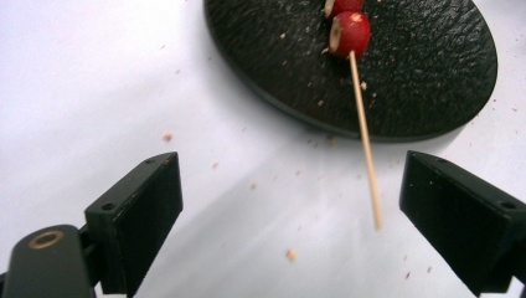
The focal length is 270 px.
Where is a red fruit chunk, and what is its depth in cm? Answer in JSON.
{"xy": [351, 25], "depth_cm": 16.1}
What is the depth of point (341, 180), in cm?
15.6
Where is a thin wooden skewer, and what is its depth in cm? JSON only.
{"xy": [377, 212], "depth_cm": 14.9}
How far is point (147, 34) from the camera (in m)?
0.183
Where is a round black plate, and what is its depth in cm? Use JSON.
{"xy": [428, 61], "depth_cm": 19.1}
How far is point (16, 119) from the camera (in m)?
0.147
